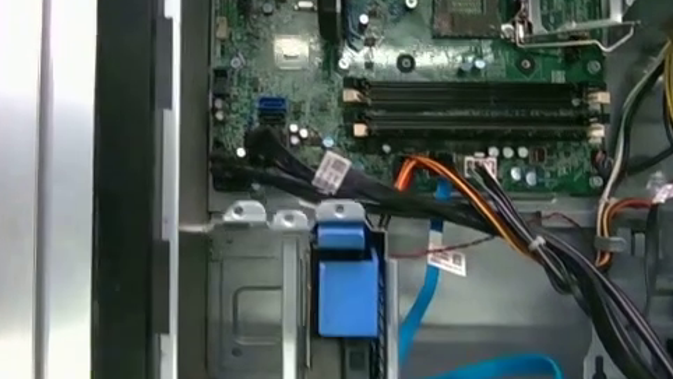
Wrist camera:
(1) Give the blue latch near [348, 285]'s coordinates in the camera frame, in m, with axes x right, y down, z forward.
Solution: (0.003, 0.031, 0.198)
